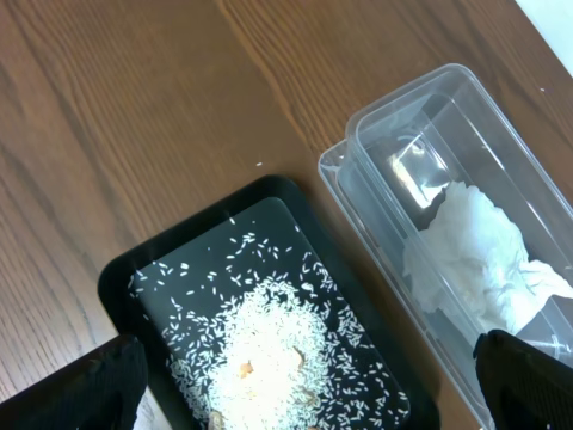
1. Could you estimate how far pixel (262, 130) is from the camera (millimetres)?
412 millimetres
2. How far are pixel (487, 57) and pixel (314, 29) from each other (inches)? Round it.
9 inches
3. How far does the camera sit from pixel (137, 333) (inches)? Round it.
14 inches
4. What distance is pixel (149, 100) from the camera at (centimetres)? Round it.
41 centimetres
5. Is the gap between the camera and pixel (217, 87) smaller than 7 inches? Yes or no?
no
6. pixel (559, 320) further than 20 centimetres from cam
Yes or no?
yes
